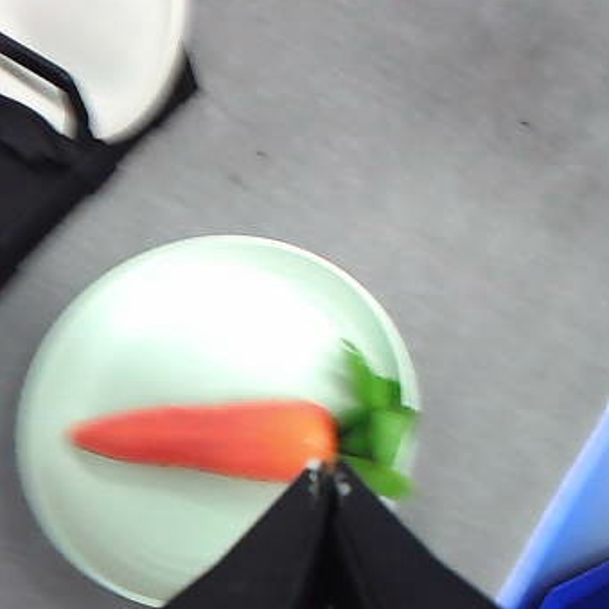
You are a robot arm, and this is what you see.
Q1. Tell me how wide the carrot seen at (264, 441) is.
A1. Just about 32mm.

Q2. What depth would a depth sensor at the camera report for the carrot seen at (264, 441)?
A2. Its depth is about 402mm.

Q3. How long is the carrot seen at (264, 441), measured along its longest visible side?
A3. Around 138mm, longest side.

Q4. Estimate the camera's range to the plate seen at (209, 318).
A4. About 458mm from the camera.

